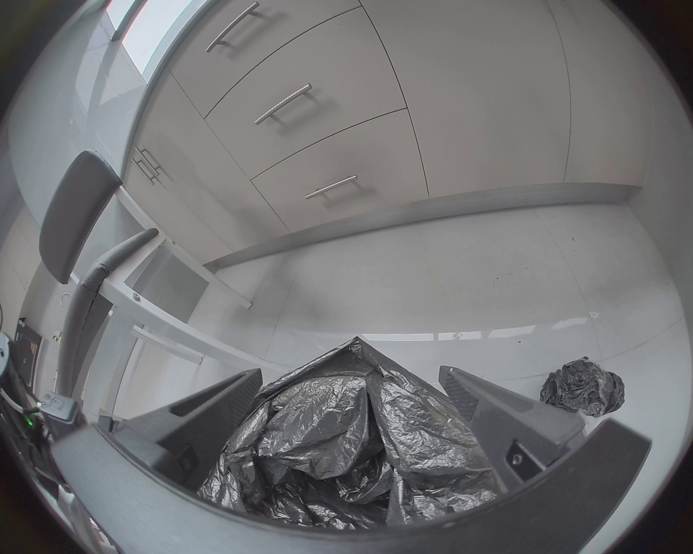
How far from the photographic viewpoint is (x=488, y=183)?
0.351 meters

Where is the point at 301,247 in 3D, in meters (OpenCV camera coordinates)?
(-0.190, -0.123, 0.764)

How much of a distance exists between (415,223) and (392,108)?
1.143 feet

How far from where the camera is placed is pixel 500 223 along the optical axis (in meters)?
0.420

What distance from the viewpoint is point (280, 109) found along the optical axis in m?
0.307

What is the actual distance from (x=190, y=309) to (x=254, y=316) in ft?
2.124

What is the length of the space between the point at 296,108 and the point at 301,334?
0.549 meters

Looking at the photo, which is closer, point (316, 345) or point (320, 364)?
point (320, 364)

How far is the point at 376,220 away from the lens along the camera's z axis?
591 millimetres

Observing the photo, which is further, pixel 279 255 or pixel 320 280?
pixel 279 255

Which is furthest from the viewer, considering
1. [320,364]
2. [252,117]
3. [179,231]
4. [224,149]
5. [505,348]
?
[179,231]

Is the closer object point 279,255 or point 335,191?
point 335,191

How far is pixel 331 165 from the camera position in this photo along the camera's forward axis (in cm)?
41.1

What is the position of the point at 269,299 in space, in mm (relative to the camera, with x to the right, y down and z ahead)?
(-281, 81, 649)

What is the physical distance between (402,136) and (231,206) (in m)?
0.574

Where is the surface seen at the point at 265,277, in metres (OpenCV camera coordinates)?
(-0.343, 0.003, 0.748)

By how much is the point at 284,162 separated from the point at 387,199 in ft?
0.930

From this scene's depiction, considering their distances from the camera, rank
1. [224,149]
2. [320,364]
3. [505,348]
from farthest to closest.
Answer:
[224,149] → [505,348] → [320,364]

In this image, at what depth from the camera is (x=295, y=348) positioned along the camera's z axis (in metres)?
0.472

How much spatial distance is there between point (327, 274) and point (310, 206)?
215mm

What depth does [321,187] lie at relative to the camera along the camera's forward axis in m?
0.469

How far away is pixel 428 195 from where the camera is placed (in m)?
0.425

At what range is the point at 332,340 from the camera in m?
0.442
